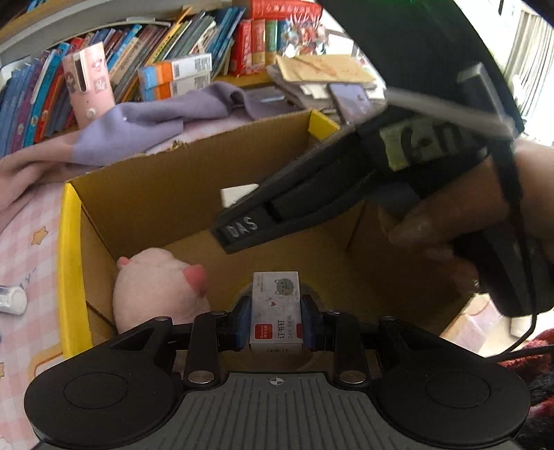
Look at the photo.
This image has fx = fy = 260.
In this image, the depth of the spot at pixel 480,267 is roughly 8.4 centimeters.
From where the picture was taken, the spot at pixel 342,186 is about 8.3 centimeters away.
From the viewpoint, the spot at pixel 149,57 is farther than the spot at pixel 343,193 by approximately 29.9 centimeters.
In the depth comparison of the spot at pixel 441,237 and the spot at pixel 124,238, the closer one is the spot at pixel 441,237.
From the viewpoint of this photo, the spot at pixel 294,129 is 24.2 centimeters away.
